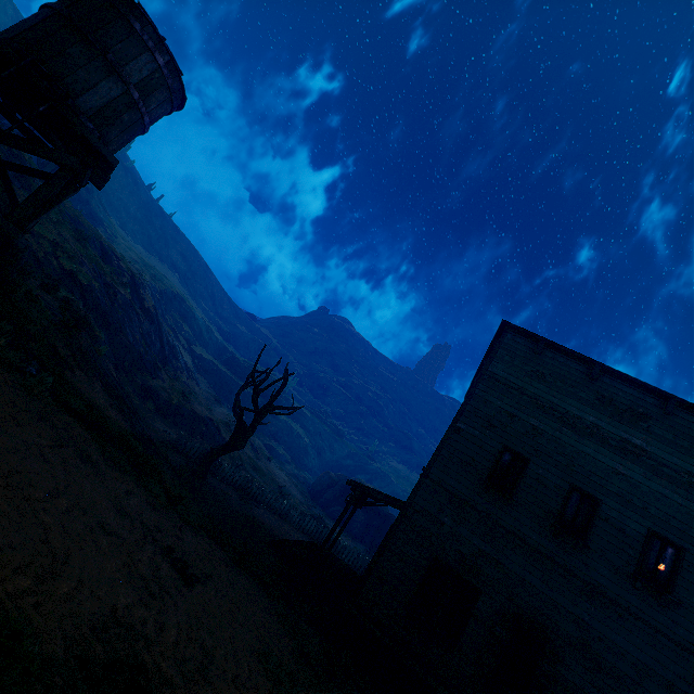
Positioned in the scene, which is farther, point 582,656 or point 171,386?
point 171,386

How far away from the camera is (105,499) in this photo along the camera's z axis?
17.0ft

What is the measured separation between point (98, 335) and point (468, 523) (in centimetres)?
1592

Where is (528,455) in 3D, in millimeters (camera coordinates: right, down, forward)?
(5496, 3298, 10500)

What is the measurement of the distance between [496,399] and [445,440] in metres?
2.22

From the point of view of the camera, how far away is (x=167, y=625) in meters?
3.96

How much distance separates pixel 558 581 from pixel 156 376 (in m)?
24.2

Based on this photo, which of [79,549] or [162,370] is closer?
[79,549]

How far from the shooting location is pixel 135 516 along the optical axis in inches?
217

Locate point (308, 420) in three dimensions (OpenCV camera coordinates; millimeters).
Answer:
(-7696, 14634, 69375)

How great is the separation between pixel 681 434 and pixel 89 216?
5844 centimetres

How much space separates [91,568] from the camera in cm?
368

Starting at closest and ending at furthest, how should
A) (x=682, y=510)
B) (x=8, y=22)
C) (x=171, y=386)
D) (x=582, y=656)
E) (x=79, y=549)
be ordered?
(x=79, y=549) → (x=582, y=656) → (x=682, y=510) → (x=171, y=386) → (x=8, y=22)

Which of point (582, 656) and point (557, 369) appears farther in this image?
point (557, 369)

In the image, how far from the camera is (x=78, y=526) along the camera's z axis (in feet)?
13.3

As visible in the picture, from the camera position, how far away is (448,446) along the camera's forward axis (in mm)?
10938

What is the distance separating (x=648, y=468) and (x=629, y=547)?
2.27 metres

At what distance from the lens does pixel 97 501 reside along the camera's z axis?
492cm

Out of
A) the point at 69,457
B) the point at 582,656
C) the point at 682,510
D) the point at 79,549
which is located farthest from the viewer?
the point at 682,510

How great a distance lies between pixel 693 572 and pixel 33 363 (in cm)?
1611

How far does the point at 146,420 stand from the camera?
61.8 ft

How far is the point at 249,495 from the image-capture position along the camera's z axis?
1878 centimetres

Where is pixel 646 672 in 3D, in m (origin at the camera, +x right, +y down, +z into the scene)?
(6.97, 7.58, 8.07)
